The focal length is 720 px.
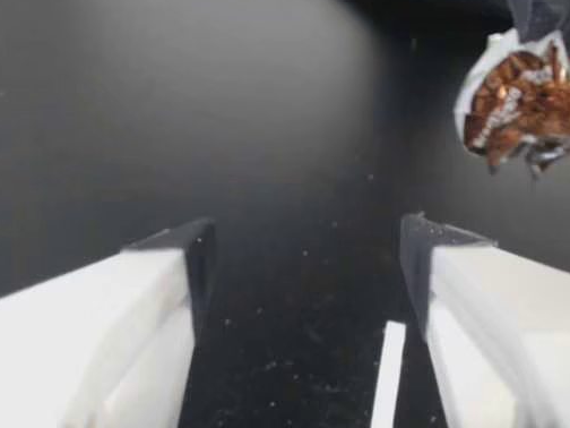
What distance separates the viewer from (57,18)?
19.52 inches

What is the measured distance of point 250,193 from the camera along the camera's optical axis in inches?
15.81

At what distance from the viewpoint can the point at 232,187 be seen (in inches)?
15.87

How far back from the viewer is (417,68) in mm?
500

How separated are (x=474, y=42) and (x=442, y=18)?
3.5 cm

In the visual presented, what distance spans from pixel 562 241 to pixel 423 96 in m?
0.138

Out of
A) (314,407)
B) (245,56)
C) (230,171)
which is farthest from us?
(245,56)

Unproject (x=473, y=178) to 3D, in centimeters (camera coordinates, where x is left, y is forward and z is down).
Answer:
(-11.3, 42.8, -2.1)

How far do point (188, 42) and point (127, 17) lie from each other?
50 millimetres

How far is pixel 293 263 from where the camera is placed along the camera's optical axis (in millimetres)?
370

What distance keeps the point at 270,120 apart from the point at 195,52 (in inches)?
3.24

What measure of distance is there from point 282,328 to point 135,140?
0.151m

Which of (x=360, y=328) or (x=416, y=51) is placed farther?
(x=416, y=51)

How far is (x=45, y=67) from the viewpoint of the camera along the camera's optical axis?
459mm

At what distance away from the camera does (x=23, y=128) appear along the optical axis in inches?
16.51

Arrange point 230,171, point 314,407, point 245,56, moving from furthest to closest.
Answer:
point 245,56 > point 230,171 > point 314,407

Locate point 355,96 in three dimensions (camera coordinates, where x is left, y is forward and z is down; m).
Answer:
(-0.046, 0.470, -0.077)

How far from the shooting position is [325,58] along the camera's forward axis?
1.629 ft

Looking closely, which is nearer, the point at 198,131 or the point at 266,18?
the point at 198,131

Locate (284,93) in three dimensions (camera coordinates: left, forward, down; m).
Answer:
(0.000, 0.466, -0.078)

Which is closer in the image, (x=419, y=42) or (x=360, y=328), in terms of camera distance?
(x=360, y=328)

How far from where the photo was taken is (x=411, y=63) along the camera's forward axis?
0.503 metres

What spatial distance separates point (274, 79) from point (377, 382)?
0.225 meters
